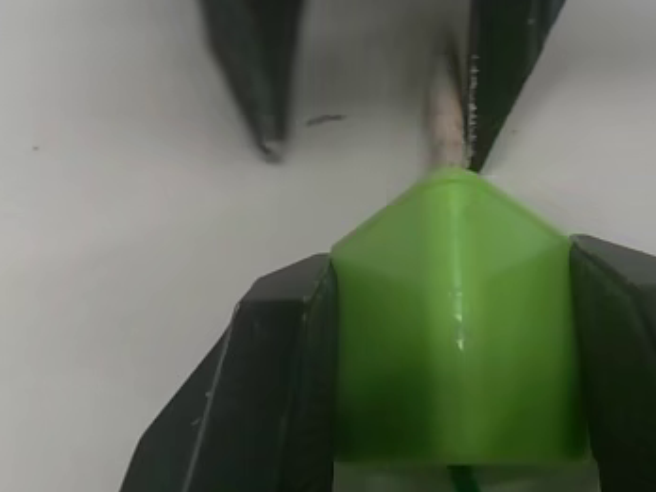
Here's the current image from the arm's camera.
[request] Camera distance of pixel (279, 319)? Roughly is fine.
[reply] 8 cm or so.
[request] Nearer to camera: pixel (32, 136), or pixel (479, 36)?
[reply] The closer one is pixel (479, 36).
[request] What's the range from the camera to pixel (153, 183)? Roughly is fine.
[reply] Roughly 11 cm from the viewpoint.
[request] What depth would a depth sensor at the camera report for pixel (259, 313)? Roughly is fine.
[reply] I'd say 8 cm.
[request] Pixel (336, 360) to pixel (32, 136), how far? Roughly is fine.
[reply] I'd say 7 cm.
